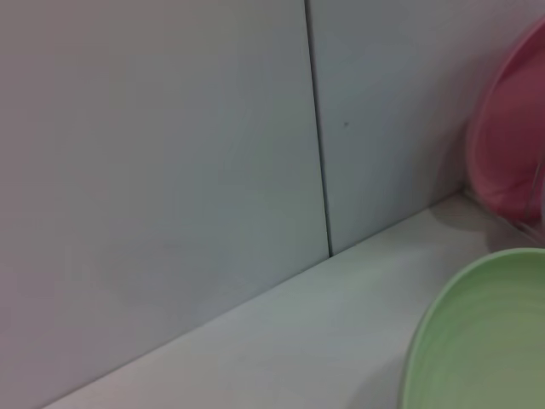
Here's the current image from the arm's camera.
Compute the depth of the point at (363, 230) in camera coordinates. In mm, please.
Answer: 511 mm
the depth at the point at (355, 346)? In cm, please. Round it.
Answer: 43 cm
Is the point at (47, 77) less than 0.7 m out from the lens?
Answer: yes
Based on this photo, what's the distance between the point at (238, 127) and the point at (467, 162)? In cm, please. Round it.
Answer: 21 cm
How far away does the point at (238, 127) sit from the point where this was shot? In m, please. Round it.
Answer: 0.37 m
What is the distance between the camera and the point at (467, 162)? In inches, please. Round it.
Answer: 18 in
